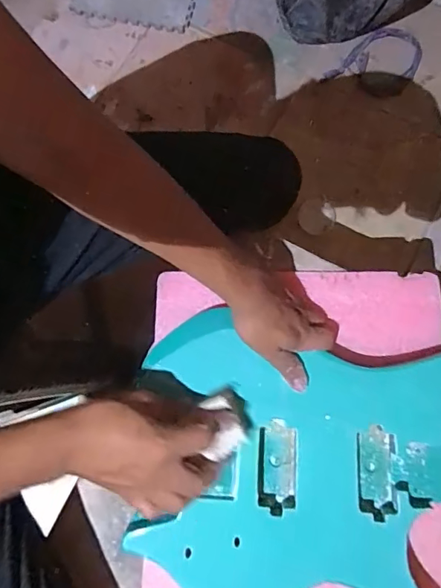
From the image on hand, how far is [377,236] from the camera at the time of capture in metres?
0.97

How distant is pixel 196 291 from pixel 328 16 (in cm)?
75.3

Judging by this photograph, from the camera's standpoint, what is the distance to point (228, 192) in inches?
20.75

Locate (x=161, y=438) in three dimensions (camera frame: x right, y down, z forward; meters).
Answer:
(-0.048, 0.110, 0.436)

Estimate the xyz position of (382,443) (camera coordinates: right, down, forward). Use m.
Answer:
(0.172, 0.142, 0.529)

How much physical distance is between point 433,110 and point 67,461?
99.5 centimetres

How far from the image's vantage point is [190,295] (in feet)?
1.88

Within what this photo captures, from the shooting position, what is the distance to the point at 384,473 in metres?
0.53

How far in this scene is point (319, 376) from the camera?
20.44 inches

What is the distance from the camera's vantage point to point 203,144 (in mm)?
510

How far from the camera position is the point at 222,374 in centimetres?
52.3

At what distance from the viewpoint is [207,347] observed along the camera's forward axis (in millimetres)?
527

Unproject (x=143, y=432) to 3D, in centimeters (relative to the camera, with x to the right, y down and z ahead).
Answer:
(-6.4, 10.5, 43.7)

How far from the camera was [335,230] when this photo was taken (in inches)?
38.21

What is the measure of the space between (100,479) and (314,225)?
2.200 ft
